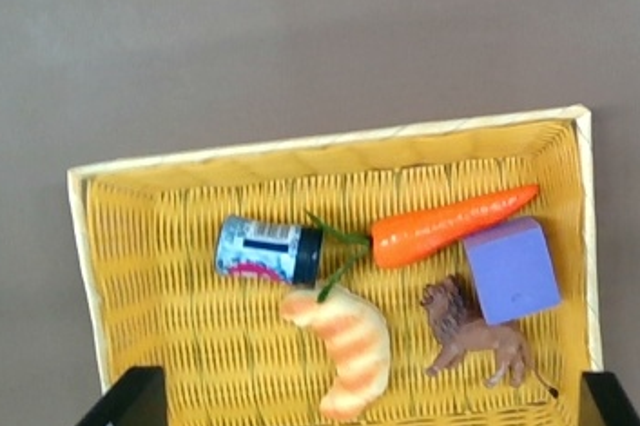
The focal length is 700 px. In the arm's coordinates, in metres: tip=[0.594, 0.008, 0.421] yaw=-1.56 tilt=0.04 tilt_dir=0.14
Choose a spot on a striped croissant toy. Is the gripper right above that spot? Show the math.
Striped croissant toy: at (347, 323)
Where the gripper would land: (411, 166)
Gap right in the picture ≈ -0.053 m
Gap up in the picture ≈ -0.121 m
Picture right, in the arm's axes = (cos(yaw), sin(yaw)) = (cos(-1.56), sin(-1.56)) = (0.011, -1.000)
Picture up, in the arm's axes = (-sin(yaw), cos(yaw)) = (1.000, 0.011)
Move = gap right · picture right + gap up · picture up = -0.053 · (0.011, -1.000) + (-0.121) · (1.000, 0.011) = (-0.122, 0.052) m
Target = tip + move = (0.594, 0.008) + (-0.122, 0.052) = (0.472, 0.060) m
Length of the move = √((-0.122)² + 0.052²) = 0.133 m
Lined up (within 0.02 m)? 0.133 ≥ 0.02, so no
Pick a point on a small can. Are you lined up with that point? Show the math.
Small can: at (267, 251)
Where the gripper would land: (411, 166)
Gap right in the picture ≈ -0.112 m
Gap up in the picture ≈ -0.059 m
Picture right, in the arm's axes = (cos(yaw), sin(yaw)) = (cos(-1.56), sin(-1.56)) = (0.011, -1.000)
Picture up, in the arm's axes = (-sin(yaw), cos(yaw)) = (1.000, 0.011)
Move = gap right · picture right + gap up · picture up = -0.112 · (0.011, -1.000) + (-0.059) · (1.000, 0.011) = (-0.060, 0.111) m
Target = tip + move = (0.594, 0.008) + (-0.060, 0.111) = (0.534, 0.119) m
Length of the move = √((-0.060)² + 0.111²) = 0.126 m
Lined up (within 0.02 m)? 0.126 ≥ 0.02, so no
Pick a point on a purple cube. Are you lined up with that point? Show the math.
Purple cube: at (508, 256)
Where the gripper would land: (411, 166)
Gap right in the picture ≈ 0.071 m
Gap up in the picture ≈ -0.063 m
Picture right, in the arm's axes = (cos(yaw), sin(yaw)) = (cos(-1.56), sin(-1.56)) = (0.011, -1.000)
Picture up, in the arm's axes = (-sin(yaw), cos(yaw)) = (1.000, 0.011)
Move = gap right · picture right + gap up · picture up = 0.071 · (0.011, -1.000) + (-0.063) · (1.000, 0.011) = (-0.062, -0.072) m
Target = tip + move = (0.594, 0.008) + (-0.062, -0.072) = (0.532, -0.064) m
Length of the move = √((-0.062)² + (-0.072)²) = 0.095 m
Lined up (within 0.02 m)? 0.095 ≥ 0.02, so no
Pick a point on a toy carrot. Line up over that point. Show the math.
Toy carrot: at (405, 238)
Where the gripper would land: (411, 166)
Gap right in the picture ≈ -0.007 m
Gap up in the picture ≈ -0.053 m
Picture right, in the arm's axes = (cos(yaw), sin(yaw)) = (cos(-1.56), sin(-1.56)) = (0.011, -1.000)
Picture up, in the arm's axes = (-sin(yaw), cos(yaw)) = (1.000, 0.011)
Move = gap right · picture right + gap up · picture up = -0.007 · (0.011, -1.000) + (-0.053) · (1.000, 0.011) = (-0.053, 0.006) m
Target = tip + move = (0.594, 0.008) + (-0.053, 0.006) = (0.541, 0.014) m
Length of the move = √((-0.053)² + 0.006²) = 0.053 m
Lined up before the move (within 0.02 m)? 0.053 ≥ 0.02, so no
